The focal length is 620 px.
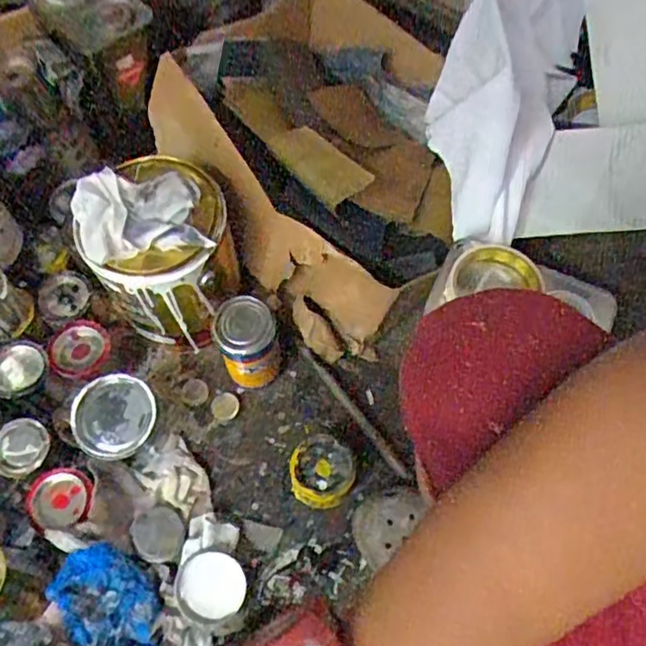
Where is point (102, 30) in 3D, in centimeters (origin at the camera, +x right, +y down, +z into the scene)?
(-26.9, -35.6, 76.0)

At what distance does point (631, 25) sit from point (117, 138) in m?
0.621

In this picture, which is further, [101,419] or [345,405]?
[345,405]

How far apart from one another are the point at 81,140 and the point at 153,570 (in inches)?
21.63

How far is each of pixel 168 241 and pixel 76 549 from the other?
335mm

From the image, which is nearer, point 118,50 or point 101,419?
point 101,419

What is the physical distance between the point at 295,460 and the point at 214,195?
31.3 cm

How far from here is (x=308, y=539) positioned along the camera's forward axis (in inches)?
29.32

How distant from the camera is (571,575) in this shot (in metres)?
0.265

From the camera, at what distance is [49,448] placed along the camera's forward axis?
2.367ft

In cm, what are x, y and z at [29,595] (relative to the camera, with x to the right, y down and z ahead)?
(-32.5, 30.2, 69.2)

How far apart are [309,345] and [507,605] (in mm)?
550

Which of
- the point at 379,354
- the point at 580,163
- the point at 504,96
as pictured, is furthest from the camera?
the point at 379,354

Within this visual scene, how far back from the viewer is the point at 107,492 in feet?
2.423

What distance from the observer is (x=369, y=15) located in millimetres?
944

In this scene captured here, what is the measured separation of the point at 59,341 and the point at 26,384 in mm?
65

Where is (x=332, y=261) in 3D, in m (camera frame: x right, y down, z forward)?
(0.011, -0.068, 0.693)

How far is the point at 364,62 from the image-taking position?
883 millimetres

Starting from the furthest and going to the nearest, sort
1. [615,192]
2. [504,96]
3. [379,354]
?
1. [379,354]
2. [615,192]
3. [504,96]

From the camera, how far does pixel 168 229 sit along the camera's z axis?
2.160 feet

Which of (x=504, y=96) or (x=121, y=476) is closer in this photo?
(x=504, y=96)

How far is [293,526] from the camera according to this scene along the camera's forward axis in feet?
2.461

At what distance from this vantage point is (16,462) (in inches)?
28.07
